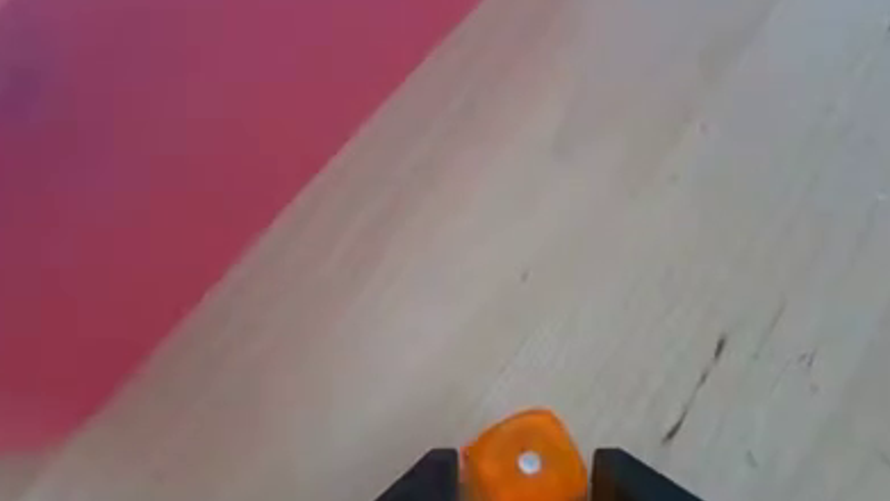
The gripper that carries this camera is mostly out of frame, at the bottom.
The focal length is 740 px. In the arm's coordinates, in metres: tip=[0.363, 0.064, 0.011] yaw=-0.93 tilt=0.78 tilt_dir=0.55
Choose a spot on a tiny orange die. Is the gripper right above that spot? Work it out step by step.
Tiny orange die: pixel (524, 472)
Where the gripper would land: (516, 482)
Error right in the image ≈ 0.001 m
Error up in the image ≈ 0.001 m
Image right, in the arm's axes = (cos(yaw), sin(yaw)) = (cos(-0.93), sin(-0.93)) = (0.598, -0.802)
Image up, in the arm's axes = (-sin(yaw), cos(yaw)) = (0.802, 0.598)
Move = error right * image right + error up * image up = 0.001 * (0.598, -0.802) + 0.001 * (0.802, 0.598) = (0.001, 0.000) m
New position = tip + move = (0.363, 0.064) + (0.001, 0.000) = (0.364, 0.064) m
Distance to move = sqrt(0.001^2 + 0.000^2) = 0.001 m
Lined up (within 0.02 m)? 0.001 < 0.02, so yes
